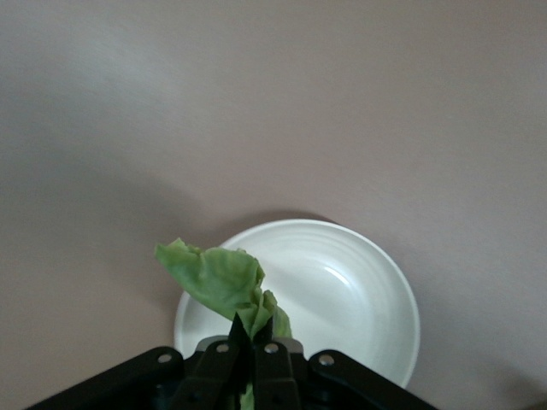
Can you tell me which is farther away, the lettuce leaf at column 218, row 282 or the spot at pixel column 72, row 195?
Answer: the spot at pixel column 72, row 195
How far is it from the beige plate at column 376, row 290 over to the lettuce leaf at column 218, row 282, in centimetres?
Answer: about 17.7 centimetres
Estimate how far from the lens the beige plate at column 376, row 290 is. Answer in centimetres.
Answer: about 28.1 centimetres
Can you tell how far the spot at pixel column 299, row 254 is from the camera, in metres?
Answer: about 0.281 metres
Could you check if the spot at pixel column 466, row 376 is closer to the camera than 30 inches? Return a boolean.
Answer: true
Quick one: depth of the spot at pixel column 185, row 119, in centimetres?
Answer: about 27.4 centimetres
